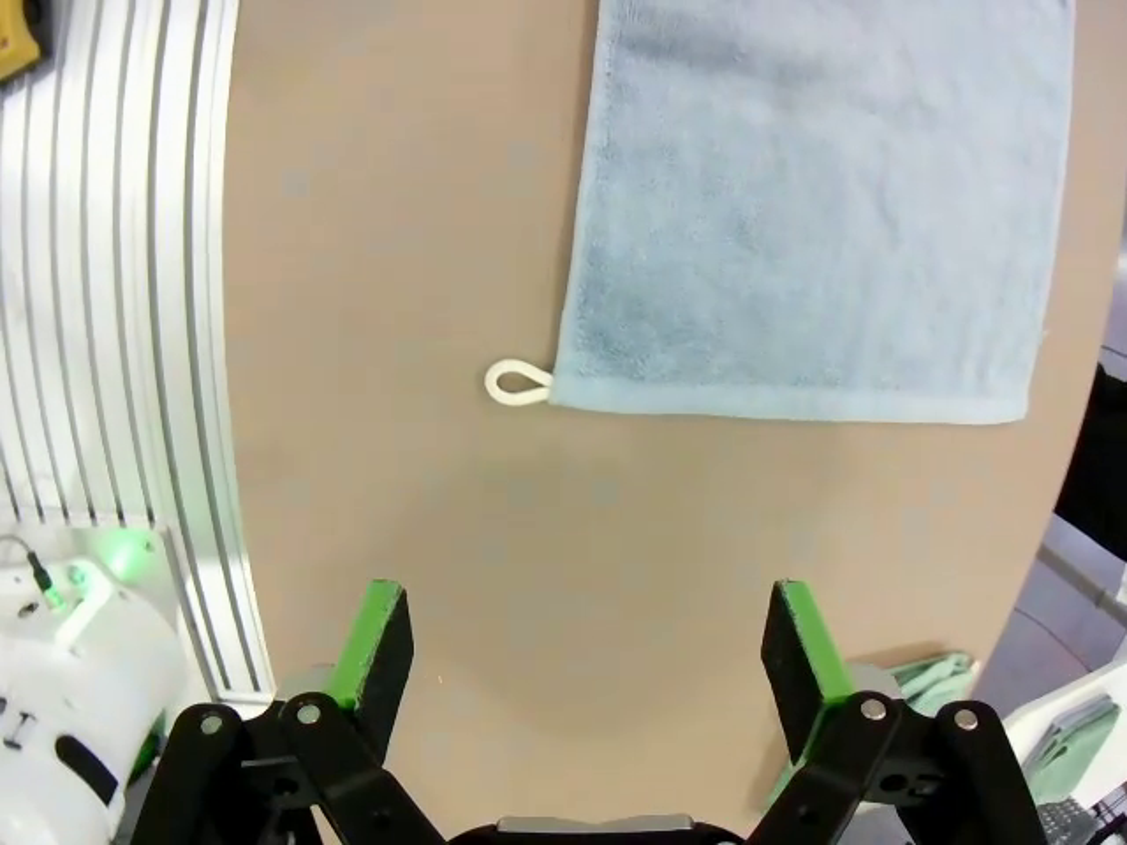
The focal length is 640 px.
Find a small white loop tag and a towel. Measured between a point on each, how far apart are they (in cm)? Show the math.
Small white loop tag: pixel (506, 368), depth ≈ 30.2 cm
Towel: pixel (819, 185), depth ≈ 29.5 cm
Offset in the image plane ≈ 18.7 cm
Depth offset = 30.2 - 29.5 = 0.7 cm
Straight-line distance = sqrt(offset in the image plane^2 + depth offset^2) = sqrt(18.7^2 + 0.7^2) = 18.7 cm
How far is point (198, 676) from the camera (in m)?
0.478
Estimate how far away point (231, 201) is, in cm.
24.8
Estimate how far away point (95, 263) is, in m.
0.357
